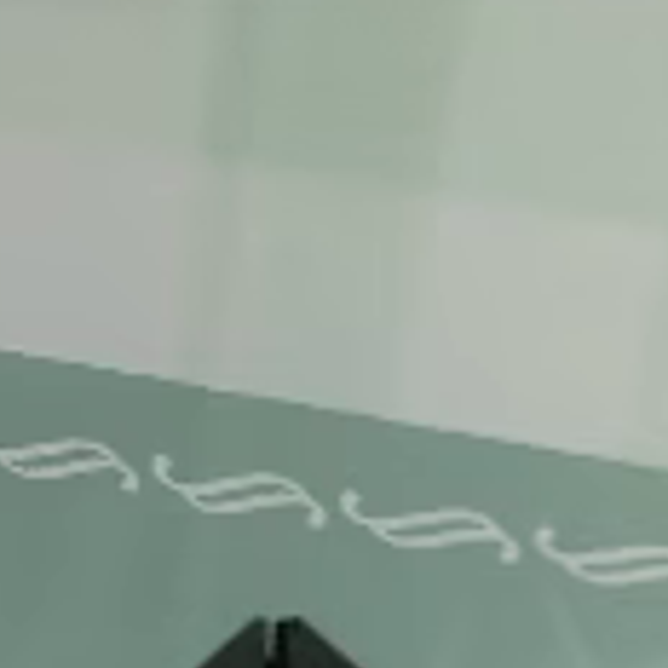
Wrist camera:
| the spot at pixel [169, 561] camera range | 268 mm. |
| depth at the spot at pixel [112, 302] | 253 mm. |
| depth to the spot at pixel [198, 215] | 247 mm. |
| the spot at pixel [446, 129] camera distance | 239 mm. |
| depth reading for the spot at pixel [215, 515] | 264 mm. |
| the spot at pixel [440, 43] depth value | 234 mm. |
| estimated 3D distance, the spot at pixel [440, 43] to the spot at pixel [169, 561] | 115 mm. |
